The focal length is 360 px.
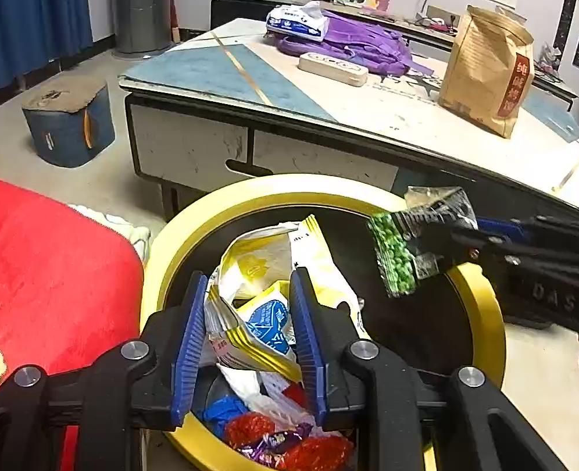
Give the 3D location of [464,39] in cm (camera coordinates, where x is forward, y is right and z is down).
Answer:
(60.5, 38.2, -39.3)

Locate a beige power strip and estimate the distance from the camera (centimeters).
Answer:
[333,68], 73.8 centimeters

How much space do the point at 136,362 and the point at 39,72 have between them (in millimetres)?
2239

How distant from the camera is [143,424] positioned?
0.063m

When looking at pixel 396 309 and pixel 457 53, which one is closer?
pixel 396 309

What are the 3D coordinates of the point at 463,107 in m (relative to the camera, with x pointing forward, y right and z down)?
(0.692, 0.394, -0.268)

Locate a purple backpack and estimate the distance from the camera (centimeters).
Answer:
(362, 41), 85.8 centimeters

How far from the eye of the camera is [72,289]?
144 millimetres

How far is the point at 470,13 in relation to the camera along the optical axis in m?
0.582

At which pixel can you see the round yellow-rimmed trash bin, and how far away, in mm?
(487,323), 241 mm

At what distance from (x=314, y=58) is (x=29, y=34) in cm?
166.5

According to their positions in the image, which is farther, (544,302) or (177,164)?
(177,164)

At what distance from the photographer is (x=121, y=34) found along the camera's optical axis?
1.823 metres

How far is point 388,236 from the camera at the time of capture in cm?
20.6

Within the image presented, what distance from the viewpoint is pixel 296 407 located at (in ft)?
1.230

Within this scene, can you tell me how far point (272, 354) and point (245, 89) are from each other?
2.085 ft

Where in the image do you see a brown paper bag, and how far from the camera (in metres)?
[487,73], 0.602 metres

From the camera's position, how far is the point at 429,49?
1.450 metres

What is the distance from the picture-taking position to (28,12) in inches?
48.26

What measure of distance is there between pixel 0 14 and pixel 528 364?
251.3cm

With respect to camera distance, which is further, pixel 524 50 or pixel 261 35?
pixel 261 35
